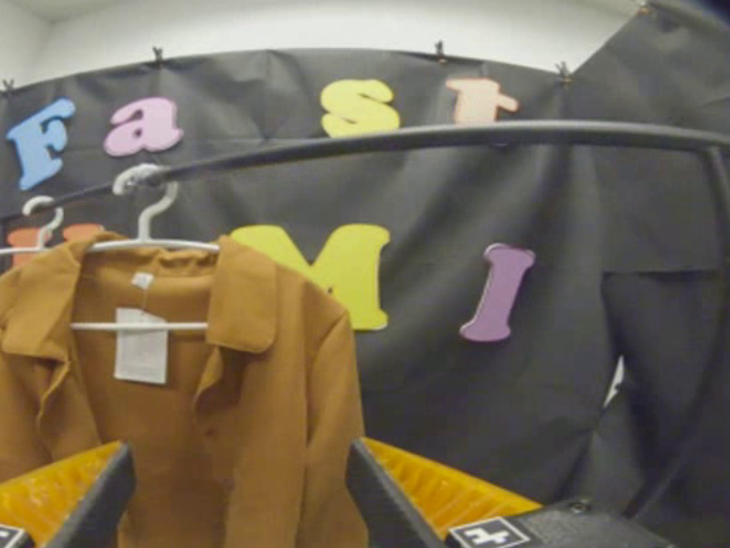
Of the jacket located at column 182, row 443 and the spot at pixel column 51, row 527, which lies nearer to the camera? Answer: The spot at pixel column 51, row 527
Of the spot at pixel column 208, row 198 and the spot at pixel column 496, row 500, which lies nearer to the camera? Answer: The spot at pixel column 496, row 500
Of the spot at pixel column 156, row 108 and the spot at pixel column 170, row 504, which lies nearer to the camera? Answer: The spot at pixel column 170, row 504
Estimate depth: the spot at pixel column 342, row 181. Answer: 95.7 cm
